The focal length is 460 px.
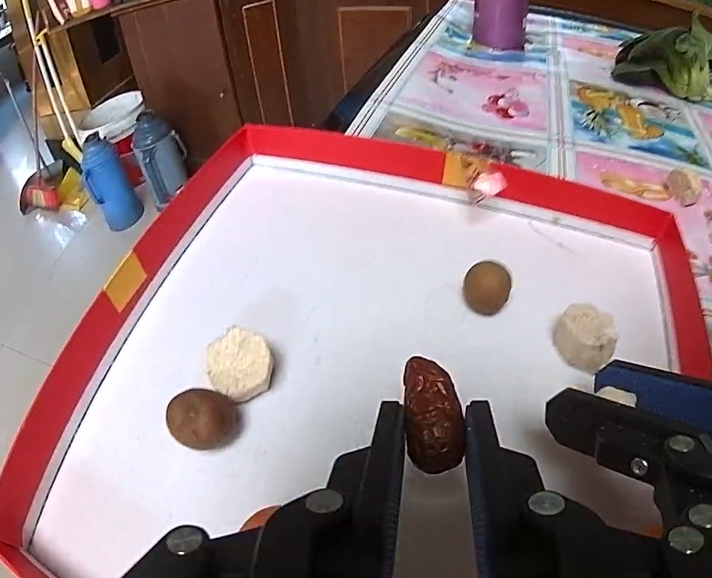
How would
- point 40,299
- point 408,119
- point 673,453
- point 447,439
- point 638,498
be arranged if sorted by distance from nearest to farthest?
point 673,453, point 447,439, point 638,498, point 408,119, point 40,299

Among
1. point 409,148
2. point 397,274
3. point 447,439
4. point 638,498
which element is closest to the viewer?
point 447,439

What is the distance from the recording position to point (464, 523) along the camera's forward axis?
138 millimetres

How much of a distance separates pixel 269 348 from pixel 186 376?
0.142ft

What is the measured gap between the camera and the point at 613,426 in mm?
104

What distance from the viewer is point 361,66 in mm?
1330

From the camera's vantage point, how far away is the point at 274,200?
257 mm

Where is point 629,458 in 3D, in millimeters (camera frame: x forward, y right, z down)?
(95, 68, 44)

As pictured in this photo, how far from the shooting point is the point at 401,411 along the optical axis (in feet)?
0.374

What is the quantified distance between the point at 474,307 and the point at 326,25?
134.9cm

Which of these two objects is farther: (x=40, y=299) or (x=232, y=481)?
(x=40, y=299)

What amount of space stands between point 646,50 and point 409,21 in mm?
1008

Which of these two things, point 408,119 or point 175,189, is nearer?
point 408,119

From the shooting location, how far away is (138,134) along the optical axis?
4.393 ft

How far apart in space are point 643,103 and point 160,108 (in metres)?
1.554

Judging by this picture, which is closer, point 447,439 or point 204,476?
point 447,439

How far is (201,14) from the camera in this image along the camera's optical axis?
1.140 meters

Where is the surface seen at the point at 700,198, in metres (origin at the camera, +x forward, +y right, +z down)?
(0.254, 0.242, -0.068)

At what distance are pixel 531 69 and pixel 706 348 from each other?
357mm

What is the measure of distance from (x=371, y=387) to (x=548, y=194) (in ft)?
0.472

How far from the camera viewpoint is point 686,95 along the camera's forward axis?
1.164 feet

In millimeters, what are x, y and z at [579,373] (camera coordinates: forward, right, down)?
(175, 94, 36)

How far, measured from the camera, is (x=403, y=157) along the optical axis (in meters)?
0.247
